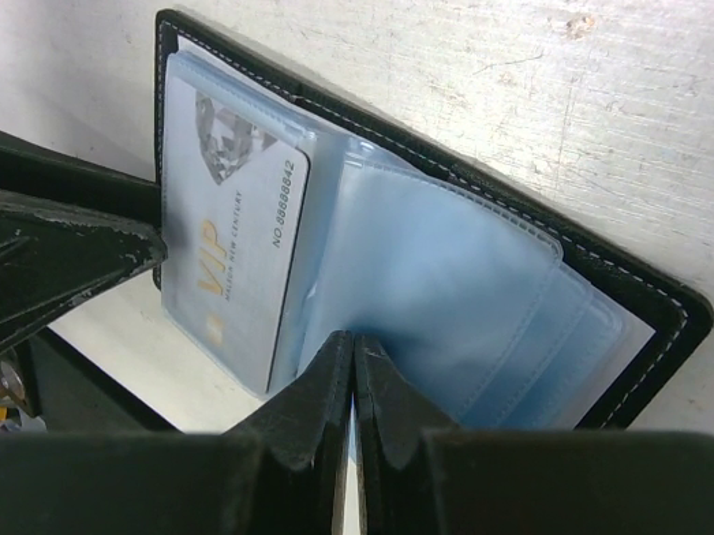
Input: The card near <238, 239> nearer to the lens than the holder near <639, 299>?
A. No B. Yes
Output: A
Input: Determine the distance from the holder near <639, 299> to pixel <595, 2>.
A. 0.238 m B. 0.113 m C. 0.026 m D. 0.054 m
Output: D
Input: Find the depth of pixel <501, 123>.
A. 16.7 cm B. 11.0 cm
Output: B
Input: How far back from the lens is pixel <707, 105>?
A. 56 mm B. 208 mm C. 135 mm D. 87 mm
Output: D
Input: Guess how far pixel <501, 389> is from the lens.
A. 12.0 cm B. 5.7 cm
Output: A
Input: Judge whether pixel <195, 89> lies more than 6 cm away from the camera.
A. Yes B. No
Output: A
